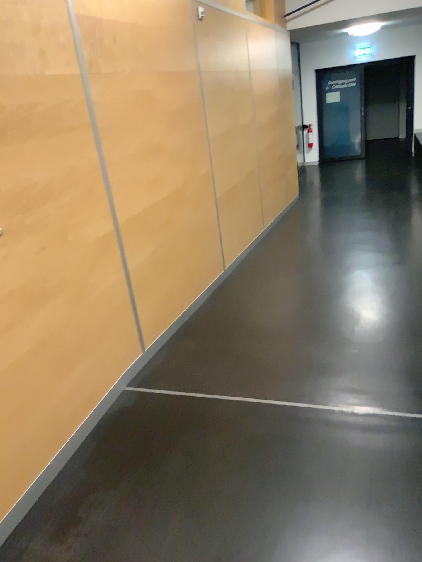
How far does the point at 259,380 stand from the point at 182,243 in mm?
1247

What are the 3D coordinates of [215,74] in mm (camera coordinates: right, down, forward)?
(46, -1720, 4008)

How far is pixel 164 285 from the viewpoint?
302cm

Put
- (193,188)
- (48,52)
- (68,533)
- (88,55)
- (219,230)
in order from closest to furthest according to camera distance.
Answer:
(68,533) < (48,52) < (88,55) < (193,188) < (219,230)

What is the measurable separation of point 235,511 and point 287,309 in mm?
1790

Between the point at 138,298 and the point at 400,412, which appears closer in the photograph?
the point at 400,412

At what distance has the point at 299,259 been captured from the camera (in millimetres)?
4438

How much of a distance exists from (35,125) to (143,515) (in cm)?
155

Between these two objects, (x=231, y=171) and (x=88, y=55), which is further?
(x=231, y=171)

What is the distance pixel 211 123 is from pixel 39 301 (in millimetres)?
2526

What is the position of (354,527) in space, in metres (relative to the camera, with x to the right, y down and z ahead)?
(0.48, 0.84, 1.55)

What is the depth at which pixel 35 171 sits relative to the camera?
1854mm

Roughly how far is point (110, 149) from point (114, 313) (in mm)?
846

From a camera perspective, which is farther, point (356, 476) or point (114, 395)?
point (114, 395)

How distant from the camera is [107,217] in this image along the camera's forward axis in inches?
93.2

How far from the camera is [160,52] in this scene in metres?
2.93

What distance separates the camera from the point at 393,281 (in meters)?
3.63

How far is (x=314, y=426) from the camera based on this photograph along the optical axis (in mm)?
2035

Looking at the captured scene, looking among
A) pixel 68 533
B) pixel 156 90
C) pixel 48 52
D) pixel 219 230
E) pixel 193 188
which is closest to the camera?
pixel 68 533

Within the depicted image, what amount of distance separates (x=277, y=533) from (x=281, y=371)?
3.28 feet

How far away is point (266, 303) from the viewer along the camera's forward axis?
345 cm

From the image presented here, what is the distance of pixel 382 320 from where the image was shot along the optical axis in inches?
116

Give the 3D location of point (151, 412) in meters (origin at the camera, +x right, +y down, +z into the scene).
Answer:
(-0.28, 0.67, 2.28)
